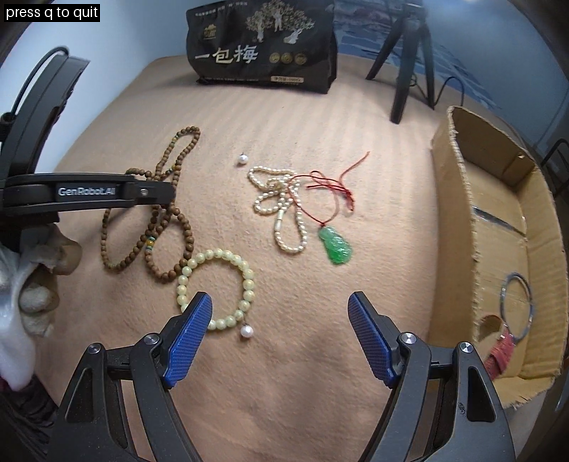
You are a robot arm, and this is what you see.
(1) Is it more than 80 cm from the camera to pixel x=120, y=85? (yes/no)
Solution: No.
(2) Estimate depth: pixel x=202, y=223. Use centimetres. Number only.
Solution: 17
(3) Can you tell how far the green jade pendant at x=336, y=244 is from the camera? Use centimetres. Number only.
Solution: 16
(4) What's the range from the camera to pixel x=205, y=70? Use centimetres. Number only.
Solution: 27
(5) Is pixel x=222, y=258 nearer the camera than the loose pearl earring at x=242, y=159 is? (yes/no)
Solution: Yes.
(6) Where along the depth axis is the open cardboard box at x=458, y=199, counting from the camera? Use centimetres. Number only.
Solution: 11
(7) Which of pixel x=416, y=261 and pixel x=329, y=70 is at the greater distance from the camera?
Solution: pixel x=329, y=70
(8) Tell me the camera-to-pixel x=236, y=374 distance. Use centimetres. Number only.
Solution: 13
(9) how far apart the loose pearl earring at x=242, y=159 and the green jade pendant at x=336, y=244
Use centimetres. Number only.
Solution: 12
